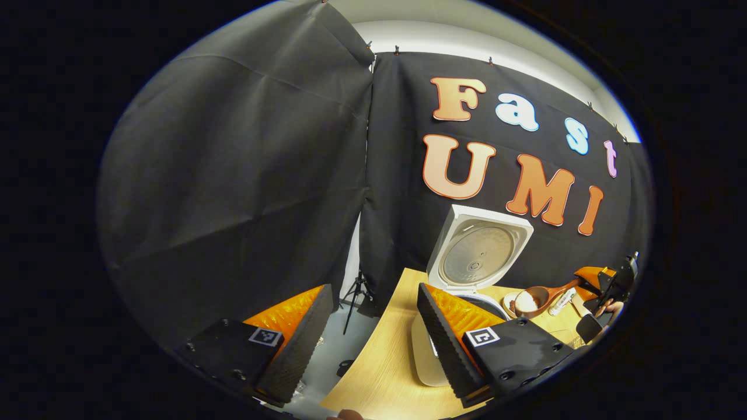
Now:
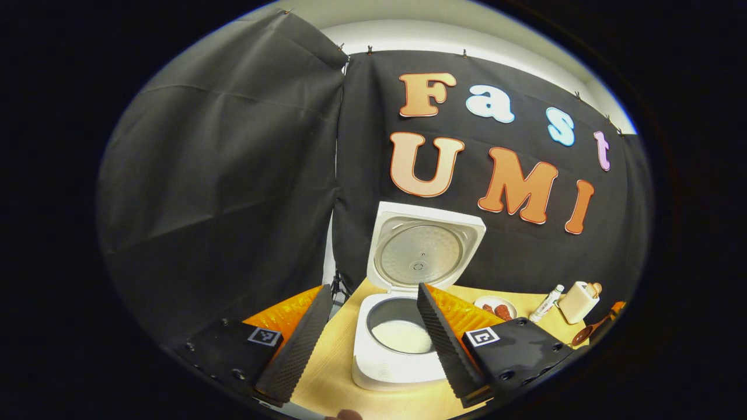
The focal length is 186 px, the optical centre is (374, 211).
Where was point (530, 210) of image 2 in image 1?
[550, 213]
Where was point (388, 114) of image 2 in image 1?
[420, 116]
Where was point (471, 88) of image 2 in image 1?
[500, 96]
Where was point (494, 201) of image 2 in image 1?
[520, 204]
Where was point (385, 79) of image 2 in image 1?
[416, 80]
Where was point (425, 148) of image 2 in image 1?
[458, 152]
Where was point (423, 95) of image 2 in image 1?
[455, 99]
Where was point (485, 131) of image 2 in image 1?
[513, 138]
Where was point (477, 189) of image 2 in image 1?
[505, 192]
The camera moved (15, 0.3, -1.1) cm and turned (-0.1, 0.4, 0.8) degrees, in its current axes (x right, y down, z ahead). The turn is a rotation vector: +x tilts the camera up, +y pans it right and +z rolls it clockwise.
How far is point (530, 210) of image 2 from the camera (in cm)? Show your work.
Same point in image 1: (550, 213)
Lens distortion: too large to triangulate
Depth by eye ≈ 61.1 cm
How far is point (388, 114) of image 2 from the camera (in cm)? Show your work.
Same point in image 1: (420, 116)
Lens distortion: too large to triangulate
Depth by eye ≈ 82.0 cm
